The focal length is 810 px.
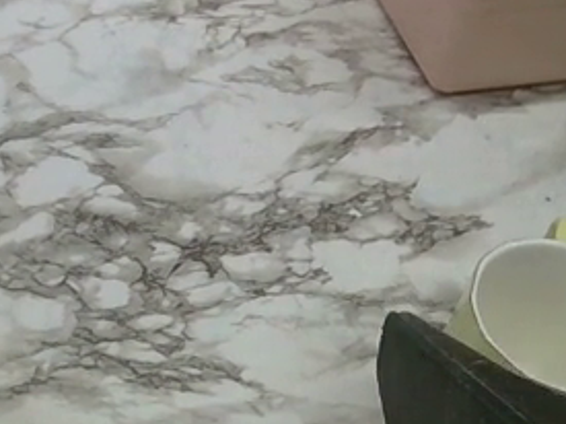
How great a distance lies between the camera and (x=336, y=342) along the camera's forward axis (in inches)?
19.06

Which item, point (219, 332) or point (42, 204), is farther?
point (42, 204)

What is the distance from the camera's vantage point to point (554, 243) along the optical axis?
405 millimetres

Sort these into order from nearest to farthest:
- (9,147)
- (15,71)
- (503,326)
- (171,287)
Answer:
1. (503,326)
2. (171,287)
3. (9,147)
4. (15,71)

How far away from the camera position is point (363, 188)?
0.56 metres

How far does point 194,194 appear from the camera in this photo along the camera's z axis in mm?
539

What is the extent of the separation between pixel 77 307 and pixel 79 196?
86 mm

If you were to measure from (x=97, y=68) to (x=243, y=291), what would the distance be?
0.724 ft

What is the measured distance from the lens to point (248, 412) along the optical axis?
1.469ft

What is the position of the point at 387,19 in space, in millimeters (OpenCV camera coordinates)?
(84, -158, 681)

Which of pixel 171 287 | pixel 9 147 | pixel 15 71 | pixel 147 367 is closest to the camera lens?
pixel 147 367

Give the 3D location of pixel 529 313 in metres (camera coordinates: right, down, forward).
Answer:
(0.122, 0.051, 0.421)

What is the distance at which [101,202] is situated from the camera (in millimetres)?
524

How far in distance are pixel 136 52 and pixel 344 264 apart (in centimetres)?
23.8

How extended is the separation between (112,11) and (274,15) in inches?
5.22

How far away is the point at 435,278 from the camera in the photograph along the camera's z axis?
1.720 feet

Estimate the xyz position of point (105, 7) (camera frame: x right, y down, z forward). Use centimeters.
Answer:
(-14.4, -16.7, 64.7)

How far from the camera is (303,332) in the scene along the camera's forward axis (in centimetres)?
48.6

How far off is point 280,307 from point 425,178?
0.15 m

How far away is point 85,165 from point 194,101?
3.94 inches

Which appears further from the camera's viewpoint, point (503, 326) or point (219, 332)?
point (219, 332)

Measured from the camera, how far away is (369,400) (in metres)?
0.46

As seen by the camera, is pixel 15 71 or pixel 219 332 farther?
pixel 15 71
